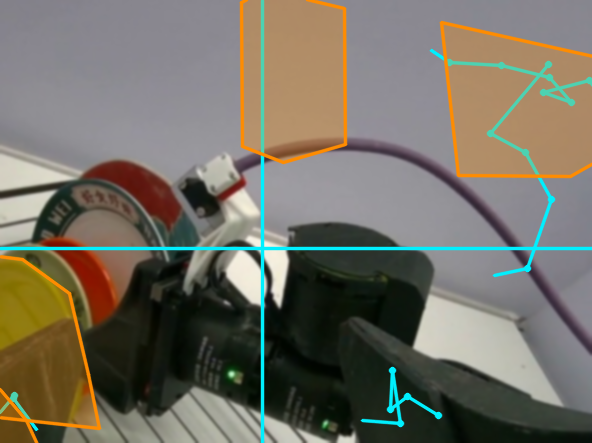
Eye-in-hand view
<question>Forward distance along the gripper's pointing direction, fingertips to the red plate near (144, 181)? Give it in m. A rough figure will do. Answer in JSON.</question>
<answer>{"estimate_m": 0.23}</answer>
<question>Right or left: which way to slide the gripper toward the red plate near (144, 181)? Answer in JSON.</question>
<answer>{"estimate": "left"}</answer>
